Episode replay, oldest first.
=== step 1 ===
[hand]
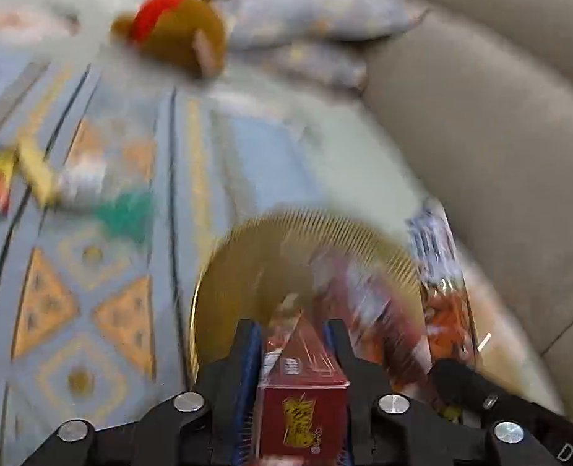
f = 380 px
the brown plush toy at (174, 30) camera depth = 50.3 cm.
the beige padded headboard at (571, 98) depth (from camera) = 48.5 cm.
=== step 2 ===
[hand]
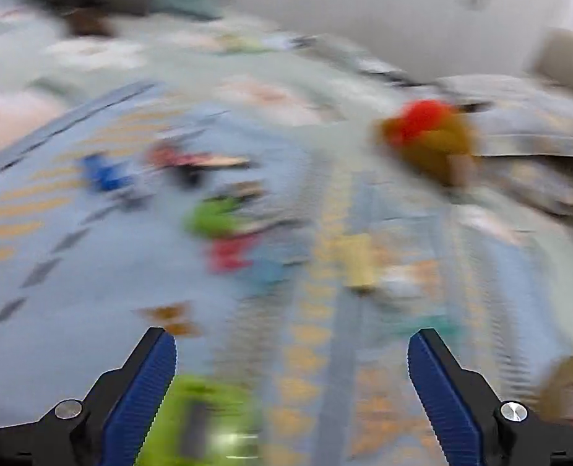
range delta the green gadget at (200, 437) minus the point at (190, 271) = -11.9 cm.
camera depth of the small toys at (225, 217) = 34.0 cm.
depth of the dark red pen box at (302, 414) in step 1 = 7.9 cm.
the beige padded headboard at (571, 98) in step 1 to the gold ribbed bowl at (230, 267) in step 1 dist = 63.2 cm.
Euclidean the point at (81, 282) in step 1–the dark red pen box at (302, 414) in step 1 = 21.3 cm.
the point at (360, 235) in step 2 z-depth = 40.9 cm.
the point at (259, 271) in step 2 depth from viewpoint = 32.1 cm.
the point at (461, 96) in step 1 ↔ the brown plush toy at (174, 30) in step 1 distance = 52.4 cm.
